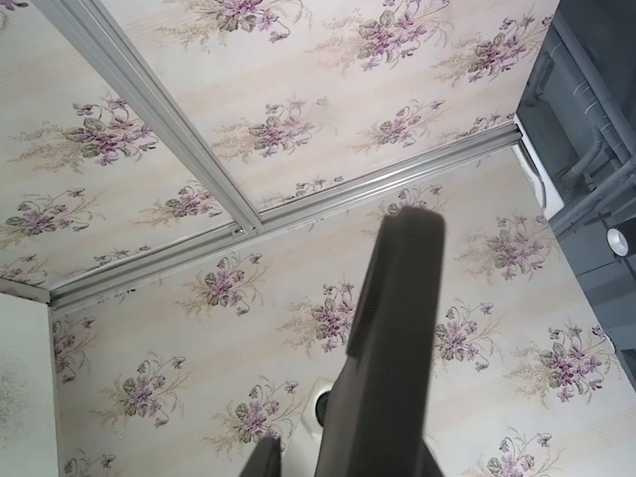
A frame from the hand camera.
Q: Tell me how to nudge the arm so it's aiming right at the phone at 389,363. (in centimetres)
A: Shift it 0.8 cm to the right and 3.1 cm up.
